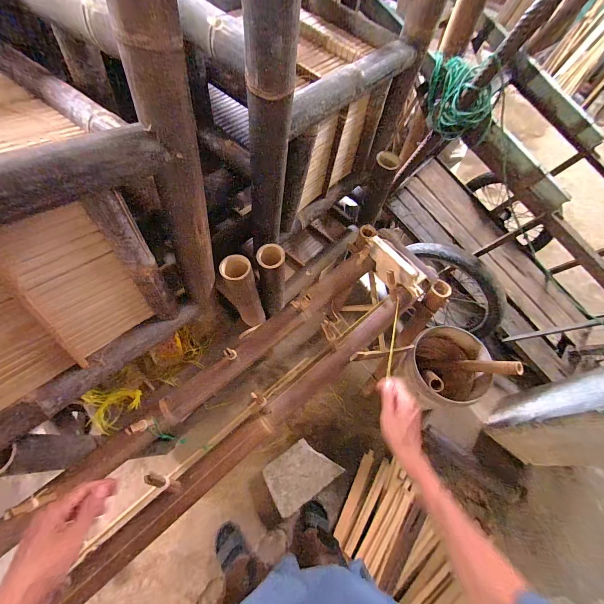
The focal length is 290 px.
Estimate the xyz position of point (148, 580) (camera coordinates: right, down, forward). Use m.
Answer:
(-0.579, 1.053, 1.098)

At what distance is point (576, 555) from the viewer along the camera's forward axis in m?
1.192

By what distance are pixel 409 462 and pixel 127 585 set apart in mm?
1297

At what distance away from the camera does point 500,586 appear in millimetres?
358

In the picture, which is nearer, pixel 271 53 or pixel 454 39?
pixel 271 53

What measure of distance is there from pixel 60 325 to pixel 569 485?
6.252ft

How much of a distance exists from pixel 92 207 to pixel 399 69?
783 mm

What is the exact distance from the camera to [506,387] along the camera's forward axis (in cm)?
137.7

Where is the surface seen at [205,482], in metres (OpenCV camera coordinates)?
(-0.164, 0.306, 0.490)

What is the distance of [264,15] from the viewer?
1.258 feet

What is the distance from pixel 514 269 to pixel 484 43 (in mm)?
1018

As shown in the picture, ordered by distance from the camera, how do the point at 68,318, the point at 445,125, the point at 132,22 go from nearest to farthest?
the point at 132,22 → the point at 68,318 → the point at 445,125

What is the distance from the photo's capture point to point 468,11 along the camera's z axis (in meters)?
0.973

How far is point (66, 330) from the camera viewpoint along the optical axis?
51.5 cm

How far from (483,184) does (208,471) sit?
1.825 metres

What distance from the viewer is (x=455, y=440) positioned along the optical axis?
1.293m

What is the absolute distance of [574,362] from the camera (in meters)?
1.441

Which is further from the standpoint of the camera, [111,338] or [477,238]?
[477,238]

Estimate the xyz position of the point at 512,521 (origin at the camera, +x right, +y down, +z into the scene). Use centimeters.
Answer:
(90.5, 94.6, 125.0)

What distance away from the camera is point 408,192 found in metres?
1.452

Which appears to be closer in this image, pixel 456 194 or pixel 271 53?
pixel 271 53

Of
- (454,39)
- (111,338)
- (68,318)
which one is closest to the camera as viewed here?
(68,318)

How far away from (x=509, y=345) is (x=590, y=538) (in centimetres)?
82.5
